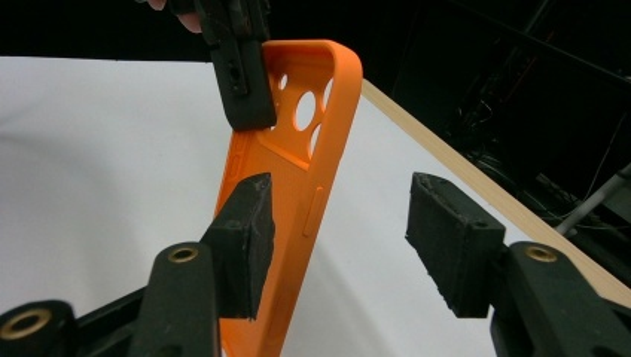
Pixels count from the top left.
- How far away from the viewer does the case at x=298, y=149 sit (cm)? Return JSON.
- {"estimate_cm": 14}
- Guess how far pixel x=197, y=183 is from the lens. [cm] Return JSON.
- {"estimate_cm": 31}
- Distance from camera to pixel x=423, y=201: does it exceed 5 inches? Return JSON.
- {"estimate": false}
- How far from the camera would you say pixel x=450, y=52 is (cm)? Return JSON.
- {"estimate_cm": 141}
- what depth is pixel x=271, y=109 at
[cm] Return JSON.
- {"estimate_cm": 16}
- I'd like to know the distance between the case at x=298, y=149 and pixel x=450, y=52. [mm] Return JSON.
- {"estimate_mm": 1503}
